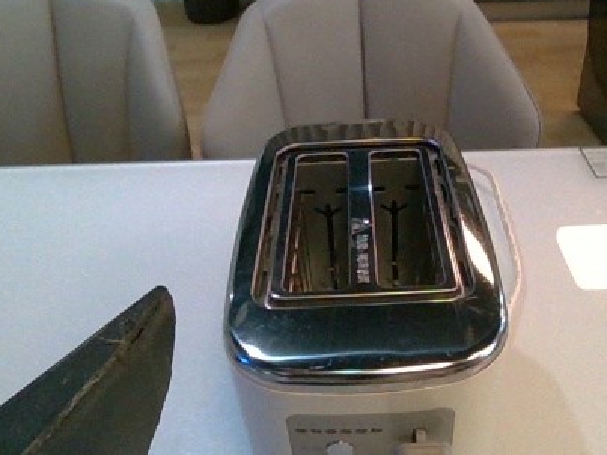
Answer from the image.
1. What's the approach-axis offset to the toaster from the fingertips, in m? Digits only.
0.160
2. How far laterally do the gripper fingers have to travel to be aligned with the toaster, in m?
0.013 to the left
